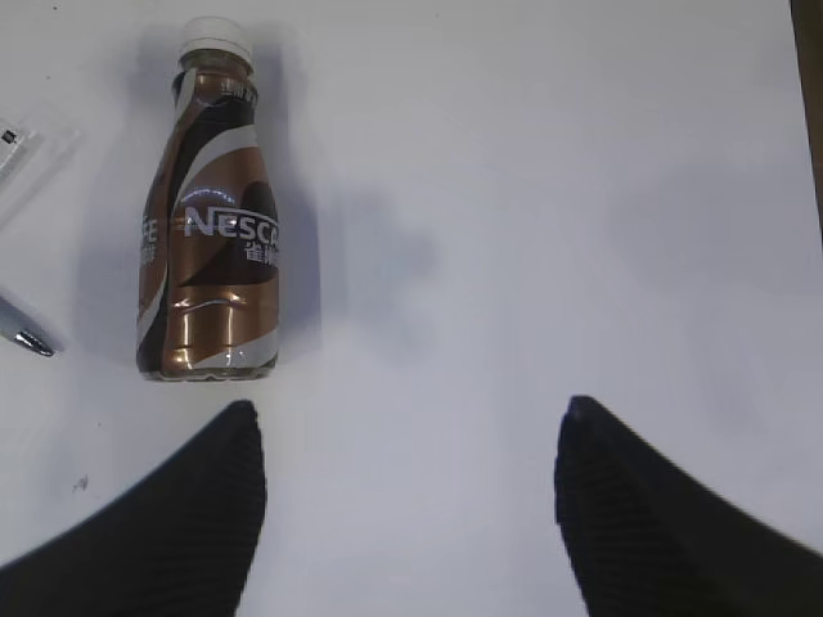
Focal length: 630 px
> What's the left-right separation from the fingertips to the white cap (cm)? Round it. Don't use digits.
left by nine centimetres
> Is the grey-barrelled pen at a distance of less than 50 centimetres from the tips of the gripper fingers?
yes
> Along the viewing direction, how far away is the white cap (cm)? Round it. Don't use digits.
twenty-nine centimetres
